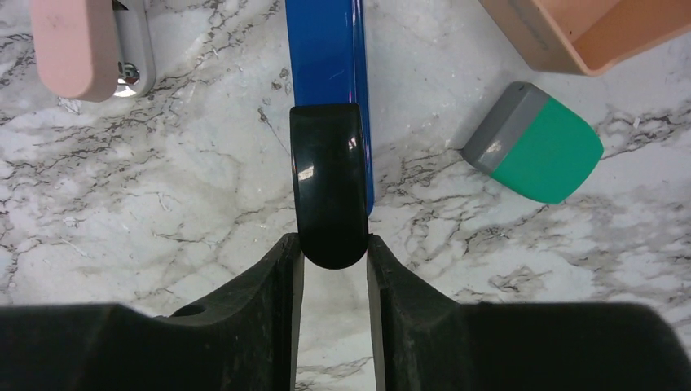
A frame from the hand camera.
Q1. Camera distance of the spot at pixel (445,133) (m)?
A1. 0.179

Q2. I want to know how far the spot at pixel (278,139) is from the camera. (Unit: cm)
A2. 18.2

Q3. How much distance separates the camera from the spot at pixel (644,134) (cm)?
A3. 17.6

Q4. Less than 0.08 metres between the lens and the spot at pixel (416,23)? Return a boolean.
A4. false

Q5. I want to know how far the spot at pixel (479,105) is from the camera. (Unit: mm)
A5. 173

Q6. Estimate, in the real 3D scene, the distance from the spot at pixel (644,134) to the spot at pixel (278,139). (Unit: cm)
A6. 18.5

